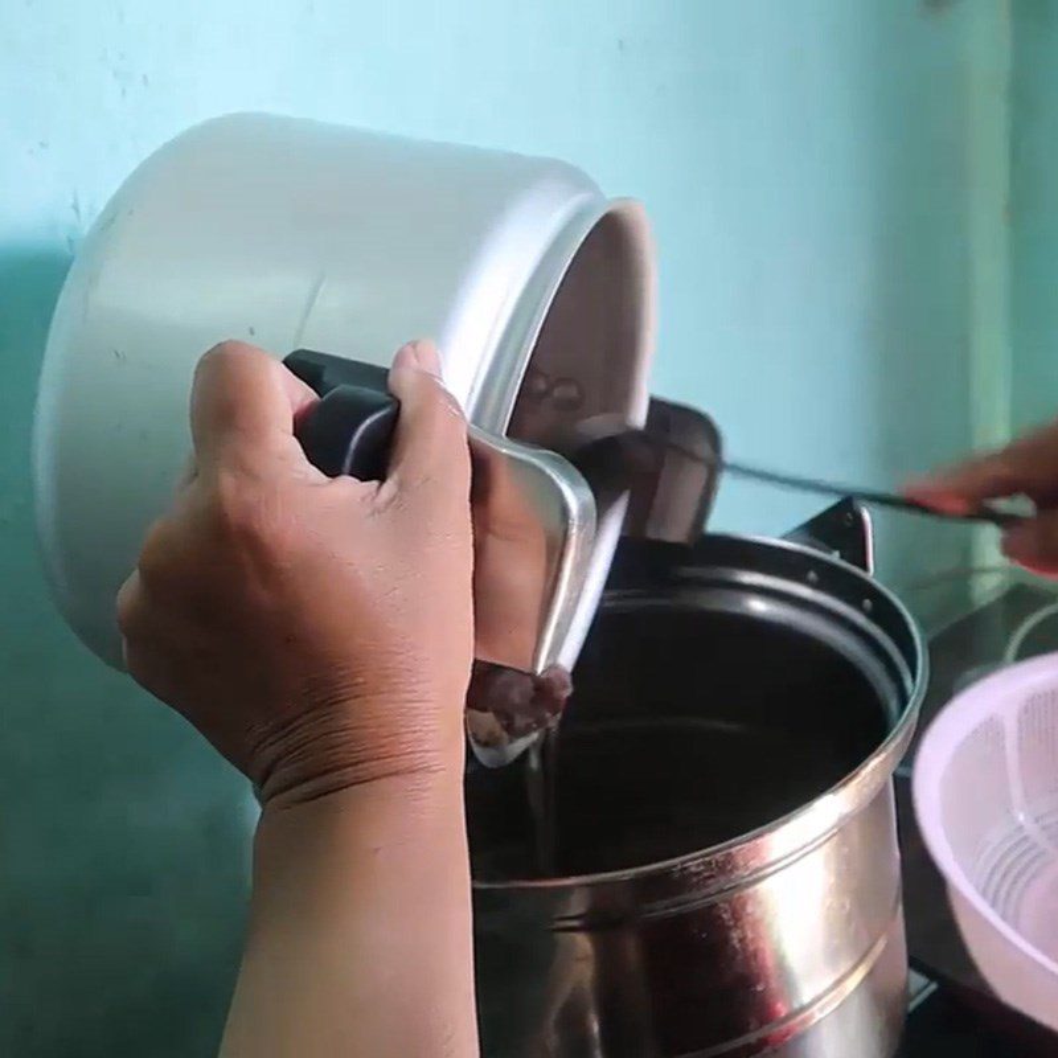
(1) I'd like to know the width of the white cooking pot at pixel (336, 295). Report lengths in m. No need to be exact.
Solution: roughly 0.18 metres
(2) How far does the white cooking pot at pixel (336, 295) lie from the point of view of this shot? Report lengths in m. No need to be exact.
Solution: roughly 0.63 metres
